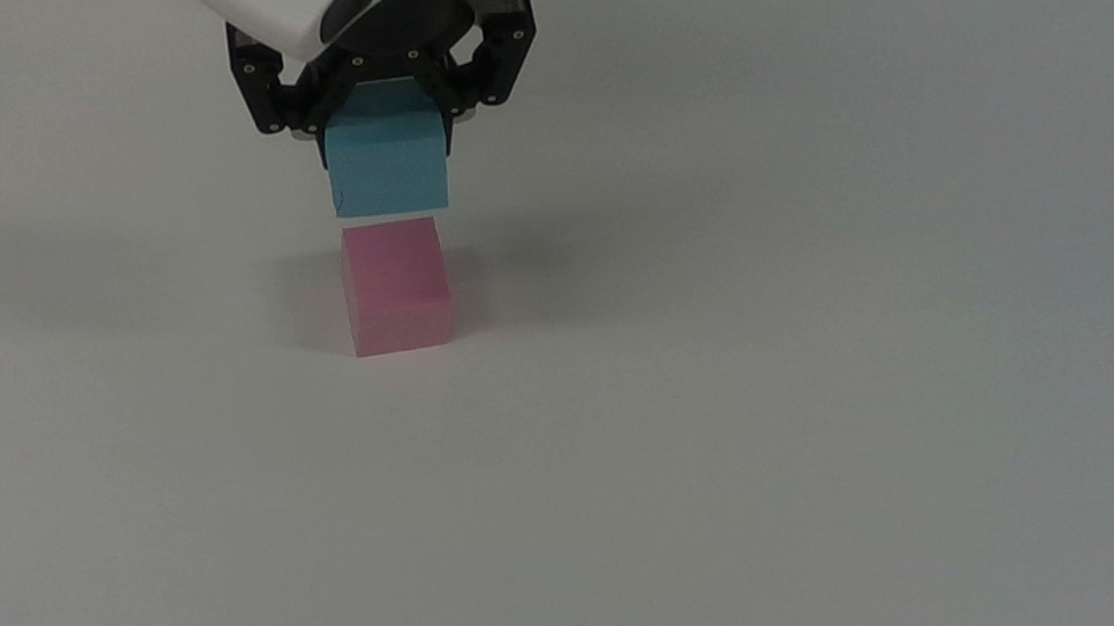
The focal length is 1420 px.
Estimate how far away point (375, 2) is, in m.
0.572
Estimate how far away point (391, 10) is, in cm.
57.7
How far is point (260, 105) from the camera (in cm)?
66.5
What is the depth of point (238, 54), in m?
0.632
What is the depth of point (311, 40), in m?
0.522
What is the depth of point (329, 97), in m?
0.659
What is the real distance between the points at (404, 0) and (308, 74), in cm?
11.0
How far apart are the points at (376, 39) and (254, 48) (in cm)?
6.9
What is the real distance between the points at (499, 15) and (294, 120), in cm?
11.3
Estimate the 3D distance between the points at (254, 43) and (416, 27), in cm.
8.4
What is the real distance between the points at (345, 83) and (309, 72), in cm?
3.1
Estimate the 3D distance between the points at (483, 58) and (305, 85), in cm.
8.7
